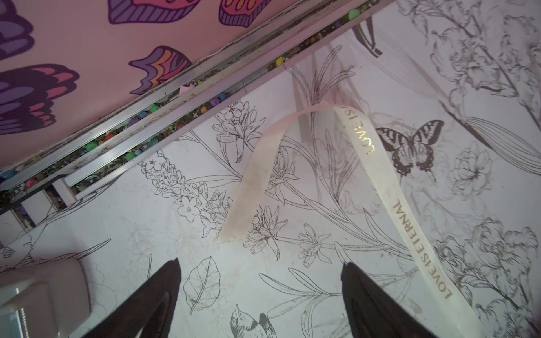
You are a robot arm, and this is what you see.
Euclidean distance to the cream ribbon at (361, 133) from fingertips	173 mm
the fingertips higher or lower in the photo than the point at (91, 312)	higher
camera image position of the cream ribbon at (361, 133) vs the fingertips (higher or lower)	higher
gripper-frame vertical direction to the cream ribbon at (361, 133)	up
